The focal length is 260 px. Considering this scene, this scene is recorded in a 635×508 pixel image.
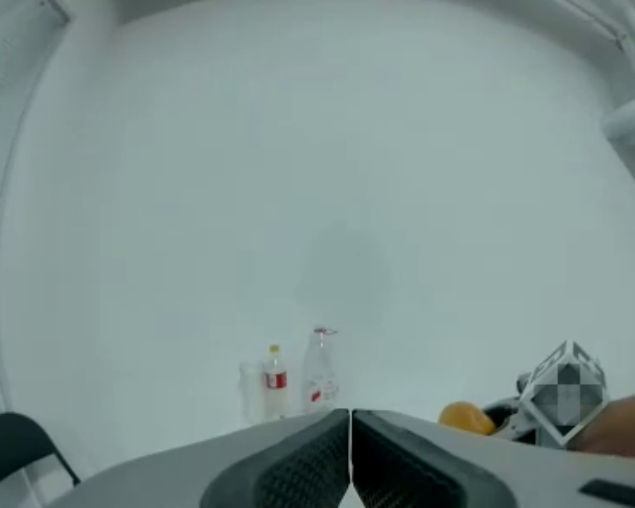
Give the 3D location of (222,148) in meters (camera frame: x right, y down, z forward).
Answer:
(-0.360, -0.399, 0.939)

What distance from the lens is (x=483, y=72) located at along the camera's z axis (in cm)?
100.2

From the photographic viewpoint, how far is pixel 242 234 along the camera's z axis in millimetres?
883

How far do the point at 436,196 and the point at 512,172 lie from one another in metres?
0.410

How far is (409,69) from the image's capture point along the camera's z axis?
993mm

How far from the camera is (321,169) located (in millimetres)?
916

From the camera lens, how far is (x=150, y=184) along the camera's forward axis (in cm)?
92.4

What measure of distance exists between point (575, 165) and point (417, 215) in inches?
39.50

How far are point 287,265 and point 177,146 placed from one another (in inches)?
25.60

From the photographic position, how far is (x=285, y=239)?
34.55 inches

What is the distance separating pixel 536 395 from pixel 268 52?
140.2 centimetres

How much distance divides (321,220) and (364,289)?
27.6 centimetres

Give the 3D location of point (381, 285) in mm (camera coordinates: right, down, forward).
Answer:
(217, 106, 849)

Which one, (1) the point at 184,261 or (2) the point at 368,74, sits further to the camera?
(2) the point at 368,74

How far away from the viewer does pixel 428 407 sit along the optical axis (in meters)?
0.771

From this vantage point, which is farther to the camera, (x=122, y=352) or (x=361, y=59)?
(x=361, y=59)

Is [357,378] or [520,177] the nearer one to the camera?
[357,378]

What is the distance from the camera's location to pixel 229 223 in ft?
2.920

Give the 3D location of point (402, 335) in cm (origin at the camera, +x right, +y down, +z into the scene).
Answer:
(28.8, 27.8, 82.1)

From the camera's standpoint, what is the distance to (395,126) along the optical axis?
3.094 ft

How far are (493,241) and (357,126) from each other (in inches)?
27.01
